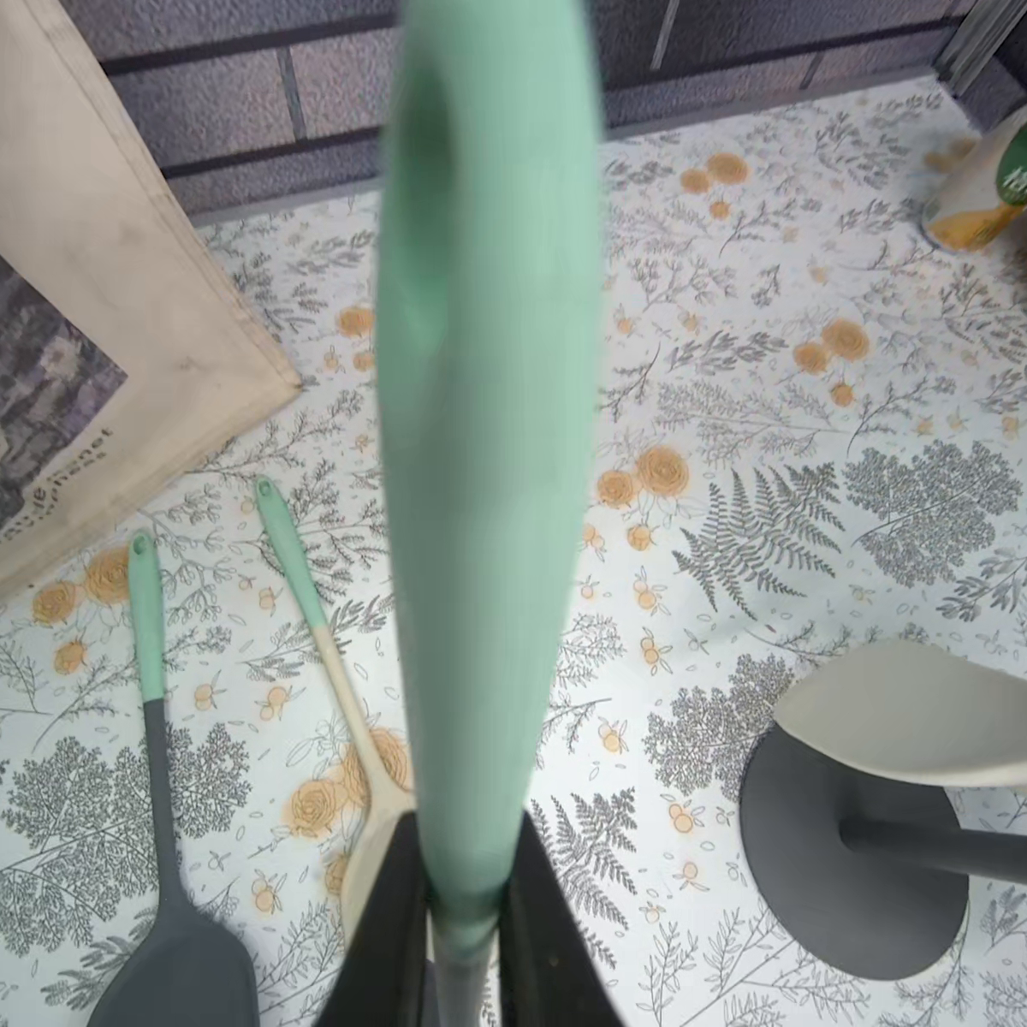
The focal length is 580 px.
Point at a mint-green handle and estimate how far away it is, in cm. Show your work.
Position in the image: (272, 507)
Edges: (262, 477), (315, 626)
Span in pixels = √((315 − 262)² + (626 − 477)²) = 158 px
Real span ≈ 11.6 cm
Distance from the camera = focal length × real span / span in pixels = 580 × 11.6 / 158 = 42.6 cm
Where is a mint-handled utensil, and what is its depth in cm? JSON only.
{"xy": [186, 975], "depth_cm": 31.1}
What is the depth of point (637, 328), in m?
0.497
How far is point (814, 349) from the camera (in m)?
0.497
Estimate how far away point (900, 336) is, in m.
0.506
